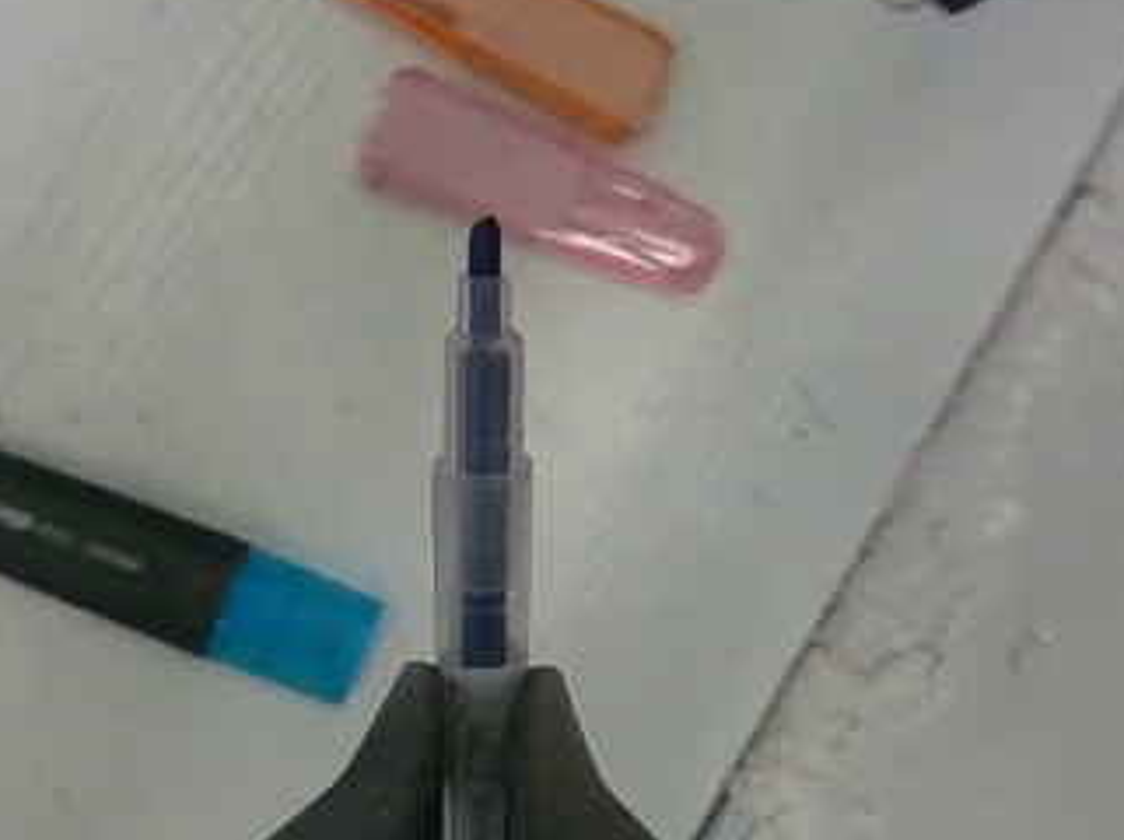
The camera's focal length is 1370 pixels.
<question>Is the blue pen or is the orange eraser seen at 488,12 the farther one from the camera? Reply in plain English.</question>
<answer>As for the blue pen and the orange eraser seen at 488,12, the farther away is the orange eraser.</answer>
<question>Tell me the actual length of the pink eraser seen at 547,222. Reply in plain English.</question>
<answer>The estimate for the length of the pink eraser seen at 547,222 is 3.3 inches.</answer>
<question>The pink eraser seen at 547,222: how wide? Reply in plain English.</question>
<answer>From the image, the width of the pink eraser seen at 547,222 is estimated at 1.1 inches.</answer>
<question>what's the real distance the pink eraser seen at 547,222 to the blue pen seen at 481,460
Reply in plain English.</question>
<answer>Measured in 3D, the distance from the pink eraser seen at 547,222 to the blue pen is 7.1 inches.</answer>
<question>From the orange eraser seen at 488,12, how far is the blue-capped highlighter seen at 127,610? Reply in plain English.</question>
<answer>The actual distance between the orange eraser seen at 488,12 and the blue-capped highlighter is close to 6.0 inches.</answer>
